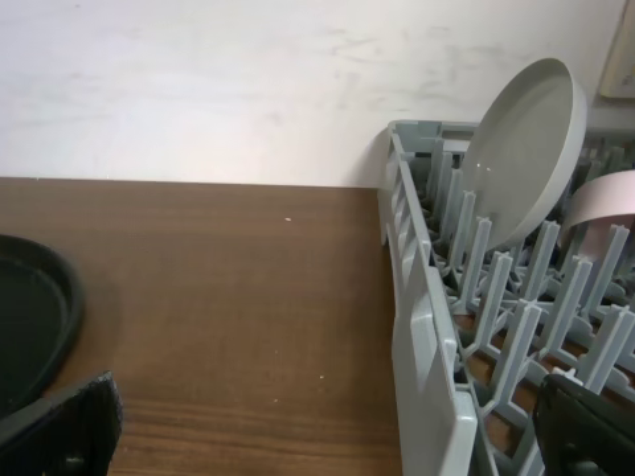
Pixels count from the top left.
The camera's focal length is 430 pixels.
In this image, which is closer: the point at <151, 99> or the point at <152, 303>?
the point at <152, 303>
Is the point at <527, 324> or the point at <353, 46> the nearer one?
the point at <527, 324>
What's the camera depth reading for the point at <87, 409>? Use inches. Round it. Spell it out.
three inches
